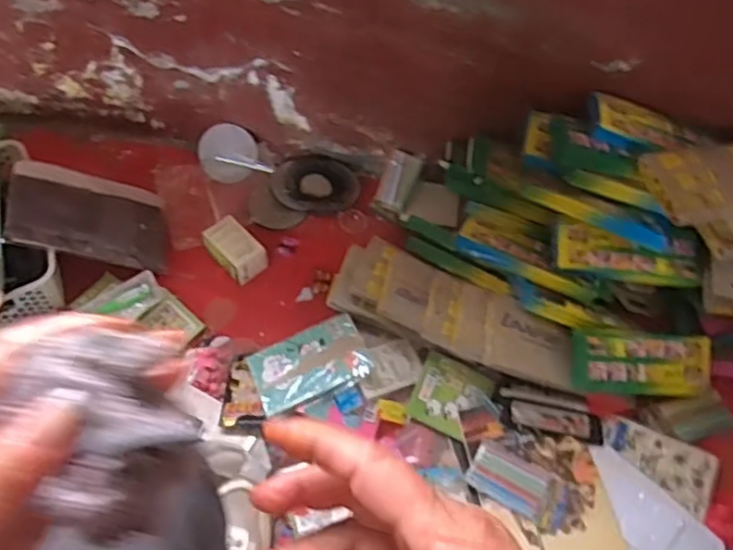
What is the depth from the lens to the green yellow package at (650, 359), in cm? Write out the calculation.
Opposite edges: (572, 359), (711, 369)
True size parallel to the image plane ≈ 17.0 cm
Size in the image = √((711 - 572)² + (369 - 359)²) = 139 px
Focal length ≈ 680 px
Depth = focal length × true size / size in the image = 680 × 17.0 / 139 = 83.2 cm
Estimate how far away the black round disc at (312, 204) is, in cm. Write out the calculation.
Opposite edges: (270, 175), (359, 194)
True size parallel to the image plane ≈ 14.1 cm
Size in the image = √((359 - 270)² + (194 - 175)²) = 91 px
Depth = focal length × true size / size in the image = 680 × 14.1 / 91 = 105.4 cm
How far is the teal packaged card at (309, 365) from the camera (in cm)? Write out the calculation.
Opposite edges: (256, 387), (364, 342)
True size parallel to the image plane ≈ 14.5 cm
Size in the image = √((364 - 256)² + (387 - 342)²) = 117 px
Depth = focal length × true size / size in the image = 680 × 14.5 / 117 = 84.3 cm
